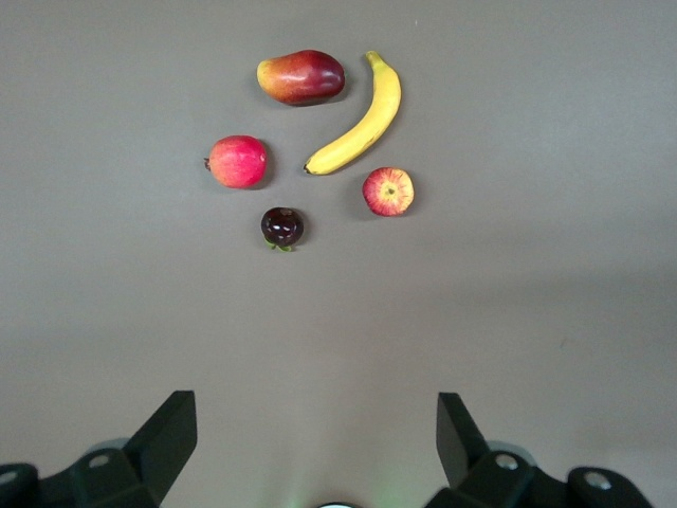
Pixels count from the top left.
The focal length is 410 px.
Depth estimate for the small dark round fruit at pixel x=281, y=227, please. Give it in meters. 0.58 meters
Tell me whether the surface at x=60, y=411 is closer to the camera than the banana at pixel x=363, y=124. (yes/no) no
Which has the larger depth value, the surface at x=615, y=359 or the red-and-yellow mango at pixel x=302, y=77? the surface at x=615, y=359
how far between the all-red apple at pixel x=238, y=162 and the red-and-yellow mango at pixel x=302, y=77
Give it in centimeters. 14 centimeters
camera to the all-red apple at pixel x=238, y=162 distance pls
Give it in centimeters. 56 centimeters
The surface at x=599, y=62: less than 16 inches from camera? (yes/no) no
